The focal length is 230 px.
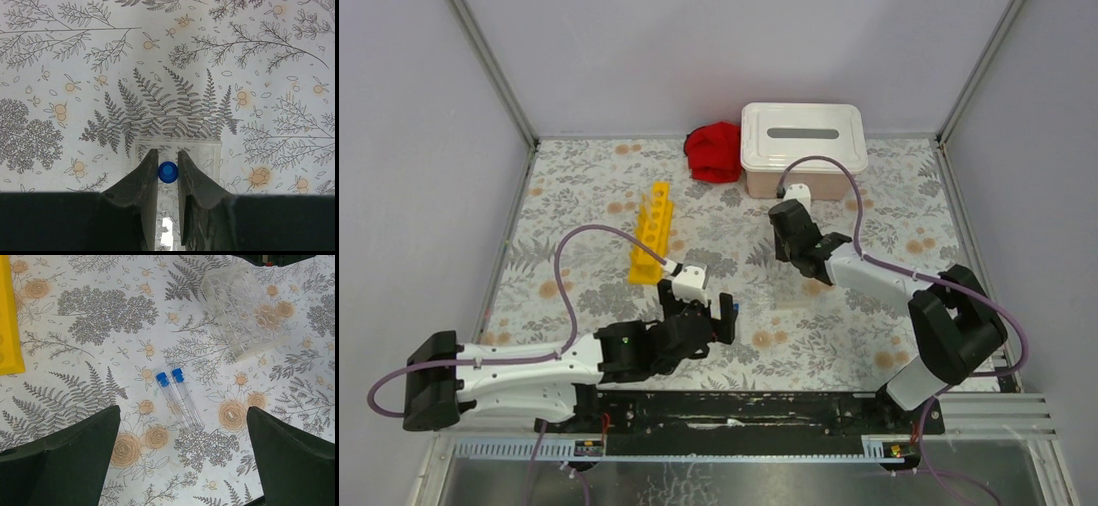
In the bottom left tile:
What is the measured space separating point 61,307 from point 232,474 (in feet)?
1.02

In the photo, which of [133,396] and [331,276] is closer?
[133,396]

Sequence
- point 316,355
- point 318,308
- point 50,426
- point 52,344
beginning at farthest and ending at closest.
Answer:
point 318,308 > point 316,355 > point 52,344 > point 50,426

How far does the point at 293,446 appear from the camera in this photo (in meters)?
0.08

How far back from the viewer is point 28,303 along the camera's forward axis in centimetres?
30.4

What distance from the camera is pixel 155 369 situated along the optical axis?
30.2 cm

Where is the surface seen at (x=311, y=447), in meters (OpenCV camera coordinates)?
(0.051, 0.024, 0.075)

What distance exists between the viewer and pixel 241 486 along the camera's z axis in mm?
275

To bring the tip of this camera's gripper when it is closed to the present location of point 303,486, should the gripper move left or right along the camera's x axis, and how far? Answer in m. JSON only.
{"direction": "right", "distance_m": 0.037}

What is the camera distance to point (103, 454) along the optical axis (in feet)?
0.41

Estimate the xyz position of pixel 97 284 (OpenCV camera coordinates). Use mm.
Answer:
(-97, -135, 325)

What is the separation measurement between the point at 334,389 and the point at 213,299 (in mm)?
238

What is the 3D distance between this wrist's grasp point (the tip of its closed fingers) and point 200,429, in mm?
146

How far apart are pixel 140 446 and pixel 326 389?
293 millimetres

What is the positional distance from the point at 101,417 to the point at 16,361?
0.670ft

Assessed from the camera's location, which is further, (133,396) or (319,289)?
(319,289)

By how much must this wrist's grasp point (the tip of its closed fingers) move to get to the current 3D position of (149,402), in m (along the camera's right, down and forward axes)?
(-0.034, 0.008, 0.141)

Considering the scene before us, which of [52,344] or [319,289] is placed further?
[319,289]

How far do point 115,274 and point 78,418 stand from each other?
8.25 inches

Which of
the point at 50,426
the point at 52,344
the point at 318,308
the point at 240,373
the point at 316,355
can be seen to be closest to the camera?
the point at 50,426

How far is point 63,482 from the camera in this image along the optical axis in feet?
0.28

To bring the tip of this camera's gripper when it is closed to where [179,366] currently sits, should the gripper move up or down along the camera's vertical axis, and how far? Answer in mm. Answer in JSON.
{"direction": "up", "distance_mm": 39}

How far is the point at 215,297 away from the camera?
13.58 inches

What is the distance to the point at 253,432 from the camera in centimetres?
13.3

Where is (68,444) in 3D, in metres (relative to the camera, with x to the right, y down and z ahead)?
(-0.038, 0.024, 0.089)

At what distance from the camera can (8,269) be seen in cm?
30.7
